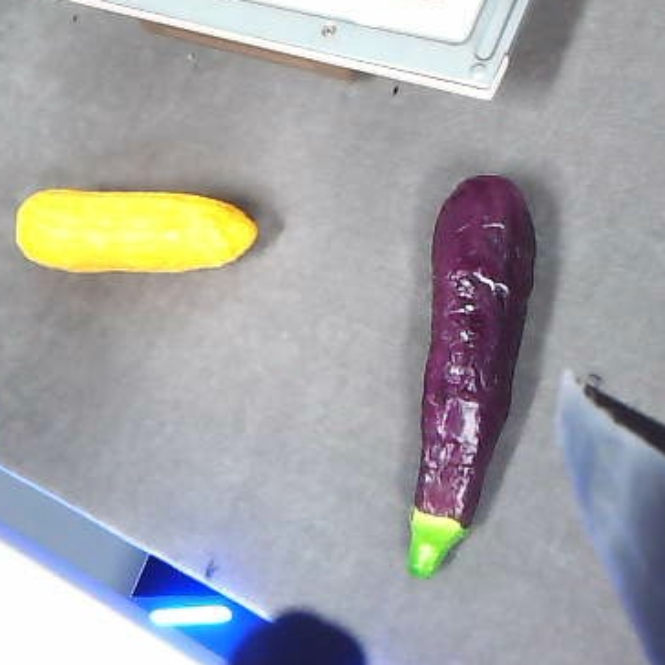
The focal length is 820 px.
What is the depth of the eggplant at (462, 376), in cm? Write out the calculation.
True span ≈ 3.5 cm
Edge pixels: (425, 374), (512, 381)
Span in pixels = √((512 − 425)² + (381 − 374)²) = 87 px
Distance = focal length × true span ÷ span in pixels = 820 × 3.5 ÷ 87 = 33.0 cm
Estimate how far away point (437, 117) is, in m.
0.41
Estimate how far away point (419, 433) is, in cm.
36.7
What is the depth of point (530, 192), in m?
0.38
